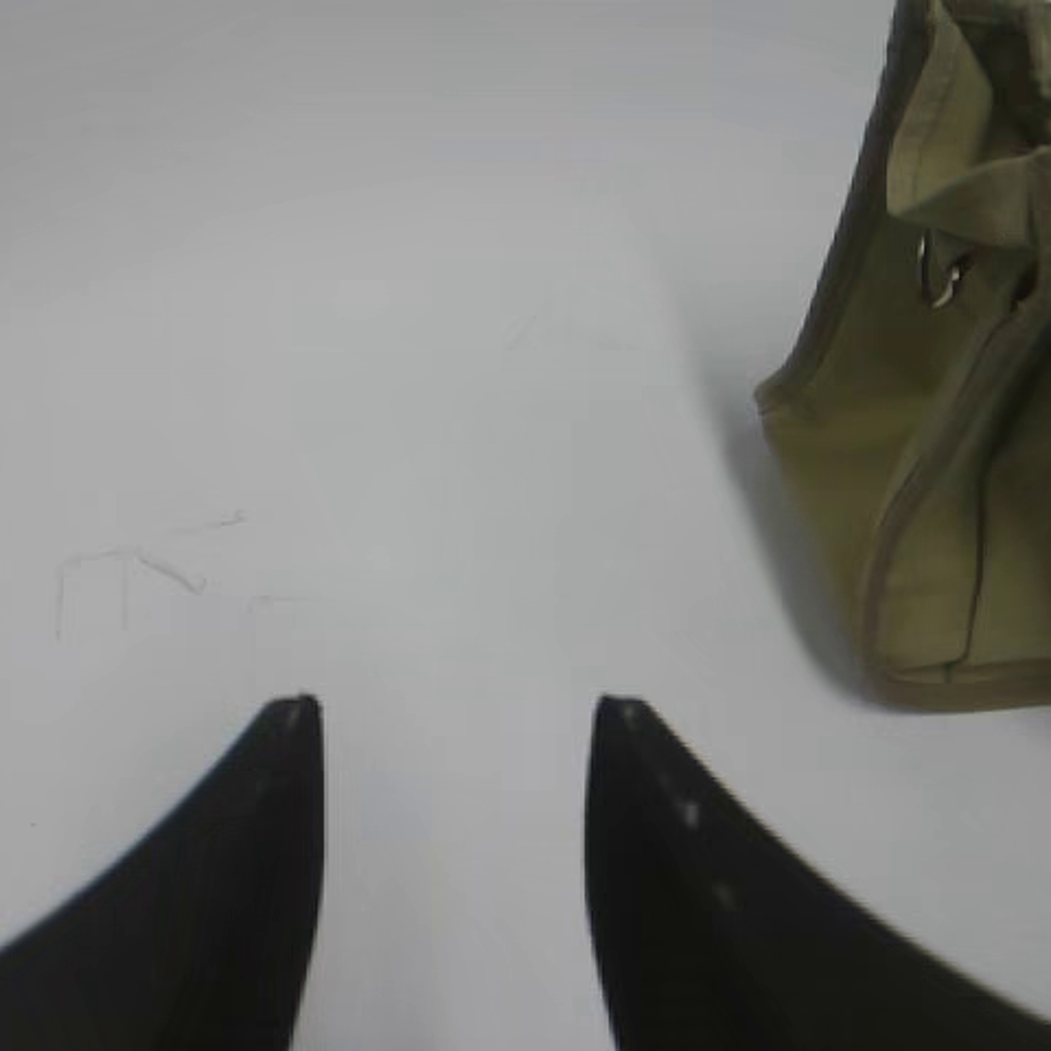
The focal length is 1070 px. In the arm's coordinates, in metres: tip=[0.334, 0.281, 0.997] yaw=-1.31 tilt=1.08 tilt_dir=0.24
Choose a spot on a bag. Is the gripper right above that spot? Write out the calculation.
Bag: at (949, 403)
Where the gripper would land: below the picture
Offset right in the picture ~ 0.132 m
Offset up in the picture ~ 0.149 m
Picture right, in the arm's axes = (cos(yaw), sin(yaw)) = (cos(-1.31), sin(-1.31)) = (0.258, -0.966)
Picture up, in the arm's axes = (-sin(yaw), cos(yaw)) = (0.966, 0.258)
Move = offset right * picture right + offset up * picture up = 0.132 * (0.258, -0.966) + 0.149 * (0.966, 0.258) = (0.178, -0.089) m
New position = tip + move = (0.334, 0.281) + (0.178, -0.089) = (0.512, 0.192) m
Distance to move = sqrt(0.178**2 + (-0.089)**2) = 0.199 m
Lined up (within 0.02 m)? 0.199 >= 0.02, so no
